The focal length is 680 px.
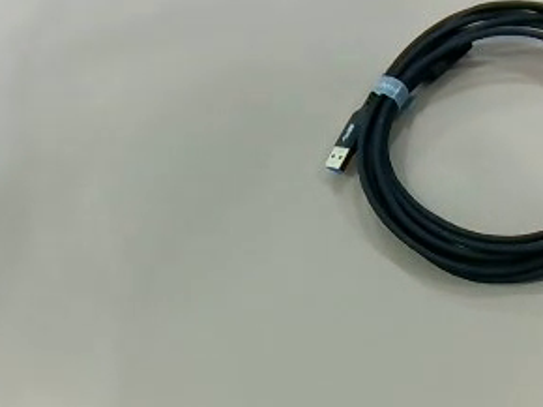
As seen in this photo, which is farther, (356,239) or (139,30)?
(139,30)

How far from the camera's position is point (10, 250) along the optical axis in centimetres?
40.7

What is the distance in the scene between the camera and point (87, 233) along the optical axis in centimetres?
39.1

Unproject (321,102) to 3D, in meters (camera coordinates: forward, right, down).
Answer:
(0.379, 0.028, -0.057)

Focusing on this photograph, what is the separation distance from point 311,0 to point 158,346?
0.760 feet

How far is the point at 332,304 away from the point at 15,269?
20.4 centimetres

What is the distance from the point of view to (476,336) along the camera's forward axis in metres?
0.291

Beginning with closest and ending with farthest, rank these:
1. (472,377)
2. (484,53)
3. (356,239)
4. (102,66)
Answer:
(472,377), (356,239), (484,53), (102,66)

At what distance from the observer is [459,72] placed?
0.358 m

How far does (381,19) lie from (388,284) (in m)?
0.168

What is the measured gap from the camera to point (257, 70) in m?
0.405

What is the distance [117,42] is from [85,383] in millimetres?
239

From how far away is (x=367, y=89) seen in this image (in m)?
0.372

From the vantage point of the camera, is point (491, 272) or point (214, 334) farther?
point (214, 334)

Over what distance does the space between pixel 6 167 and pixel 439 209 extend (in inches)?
11.45

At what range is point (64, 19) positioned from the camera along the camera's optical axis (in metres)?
0.495

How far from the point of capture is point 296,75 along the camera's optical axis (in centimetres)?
39.3

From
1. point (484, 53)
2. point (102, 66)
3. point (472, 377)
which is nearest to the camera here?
point (472, 377)

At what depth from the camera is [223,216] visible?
1.195ft

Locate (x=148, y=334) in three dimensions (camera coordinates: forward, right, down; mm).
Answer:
(346, -65, 68)

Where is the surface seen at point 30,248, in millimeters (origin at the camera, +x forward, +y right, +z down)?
(401, -150, 25)

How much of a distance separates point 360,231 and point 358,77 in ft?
0.317
